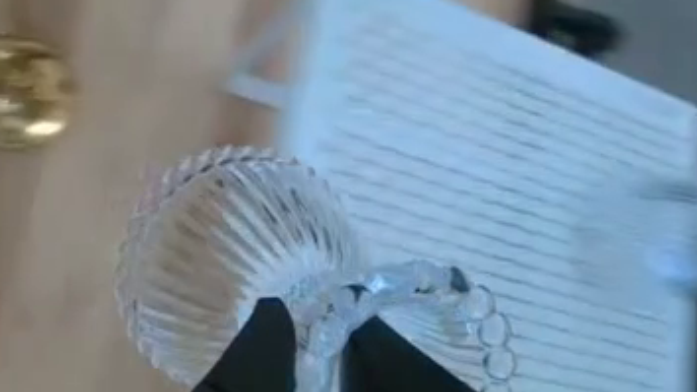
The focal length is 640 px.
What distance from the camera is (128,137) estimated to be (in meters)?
0.366

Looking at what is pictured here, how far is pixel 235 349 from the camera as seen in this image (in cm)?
8.1

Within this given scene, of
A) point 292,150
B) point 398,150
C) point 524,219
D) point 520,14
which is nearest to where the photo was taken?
point 292,150

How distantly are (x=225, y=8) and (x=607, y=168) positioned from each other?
0.791 ft

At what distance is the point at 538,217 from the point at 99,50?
0.845 ft

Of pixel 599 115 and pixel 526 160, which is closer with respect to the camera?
pixel 526 160

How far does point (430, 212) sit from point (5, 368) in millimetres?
236

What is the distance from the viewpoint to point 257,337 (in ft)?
0.280

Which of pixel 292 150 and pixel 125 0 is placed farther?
pixel 125 0

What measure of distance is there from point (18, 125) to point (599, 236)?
30.5 cm

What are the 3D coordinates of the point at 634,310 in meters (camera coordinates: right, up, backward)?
(0.133, -0.054, -0.321)

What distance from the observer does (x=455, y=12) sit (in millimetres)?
294

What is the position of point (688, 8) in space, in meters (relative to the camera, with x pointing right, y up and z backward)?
(0.298, 0.166, -0.626)

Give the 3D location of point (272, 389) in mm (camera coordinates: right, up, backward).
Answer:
(-9, -22, -71)

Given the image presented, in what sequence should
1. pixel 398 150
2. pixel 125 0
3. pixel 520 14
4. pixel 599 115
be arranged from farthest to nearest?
pixel 520 14, pixel 125 0, pixel 599 115, pixel 398 150

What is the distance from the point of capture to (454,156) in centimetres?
28.4

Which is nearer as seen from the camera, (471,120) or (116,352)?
(471,120)

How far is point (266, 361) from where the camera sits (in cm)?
7.8

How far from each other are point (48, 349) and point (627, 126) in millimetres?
319

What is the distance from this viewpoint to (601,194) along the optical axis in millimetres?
320

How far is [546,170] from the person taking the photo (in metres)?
0.306

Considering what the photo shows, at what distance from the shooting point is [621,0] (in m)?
0.587

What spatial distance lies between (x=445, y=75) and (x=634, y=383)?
0.168 meters
